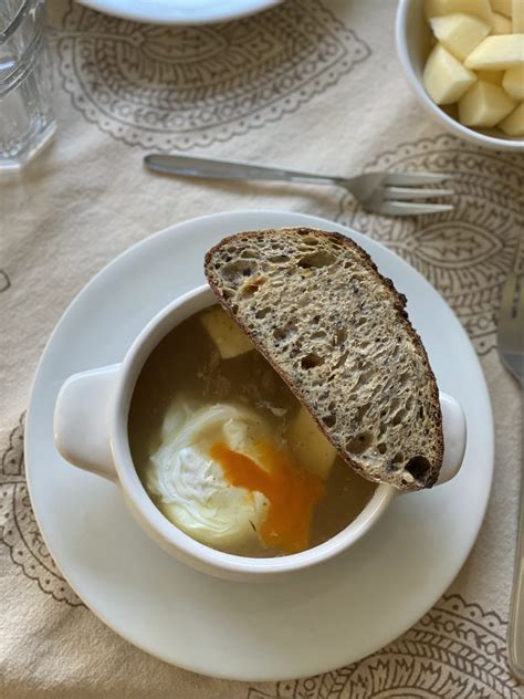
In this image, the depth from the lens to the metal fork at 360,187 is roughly 0.668 m.
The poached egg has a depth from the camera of 0.570 m.
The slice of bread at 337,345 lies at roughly 0.560 m from the camera.
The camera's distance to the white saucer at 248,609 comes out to 0.574 m.
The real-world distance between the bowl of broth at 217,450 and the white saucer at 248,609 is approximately 0.071 m.
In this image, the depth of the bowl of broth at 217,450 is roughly 0.576 m.
